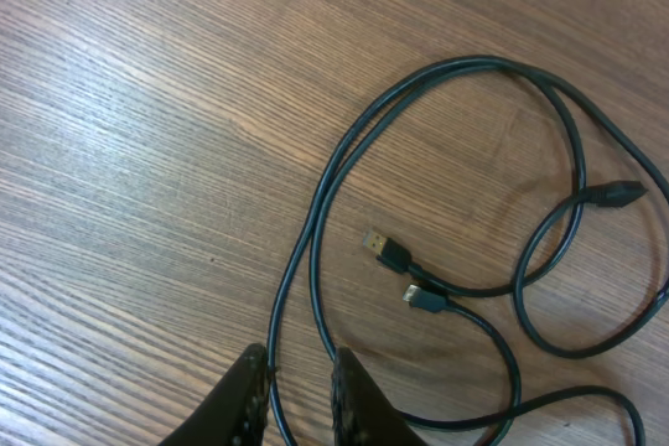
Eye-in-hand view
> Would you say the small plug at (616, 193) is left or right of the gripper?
right
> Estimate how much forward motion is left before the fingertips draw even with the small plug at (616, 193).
6.8 inches
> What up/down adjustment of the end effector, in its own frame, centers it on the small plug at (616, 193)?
1.0 inches down
